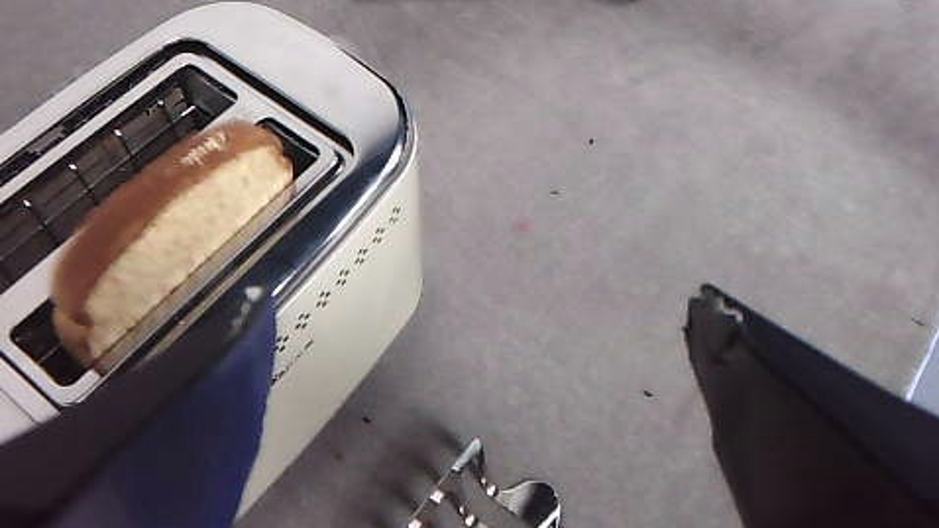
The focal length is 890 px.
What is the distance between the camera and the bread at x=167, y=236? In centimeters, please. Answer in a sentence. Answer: The distance between the lens and the bread at x=167, y=236 is 34.6cm.
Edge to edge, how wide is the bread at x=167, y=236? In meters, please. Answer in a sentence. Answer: To grasp the bread at x=167, y=236, the gripper must open about 0.044m.
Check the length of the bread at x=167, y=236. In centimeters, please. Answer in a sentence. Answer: The longest side of the bread at x=167, y=236 is approximately 11.1cm.
